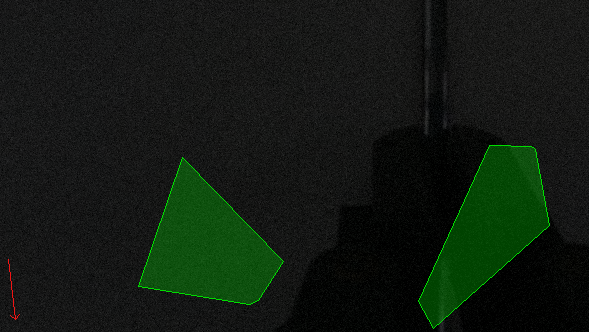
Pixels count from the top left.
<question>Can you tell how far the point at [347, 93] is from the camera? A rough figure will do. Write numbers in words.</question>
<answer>Four inches</answer>
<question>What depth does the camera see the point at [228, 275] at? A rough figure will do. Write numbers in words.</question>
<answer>Five inches</answer>
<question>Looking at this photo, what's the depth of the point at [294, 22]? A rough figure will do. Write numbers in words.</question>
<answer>Four inches</answer>
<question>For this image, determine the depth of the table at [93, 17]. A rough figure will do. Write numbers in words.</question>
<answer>Four inches</answer>
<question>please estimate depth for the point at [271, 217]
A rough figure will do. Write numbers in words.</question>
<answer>Four inches</answer>
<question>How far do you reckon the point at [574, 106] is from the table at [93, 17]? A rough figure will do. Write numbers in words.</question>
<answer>Four inches</answer>
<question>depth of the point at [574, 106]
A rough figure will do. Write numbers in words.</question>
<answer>Four inches</answer>
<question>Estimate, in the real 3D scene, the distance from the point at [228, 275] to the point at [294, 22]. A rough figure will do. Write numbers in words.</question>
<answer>Two inches</answer>
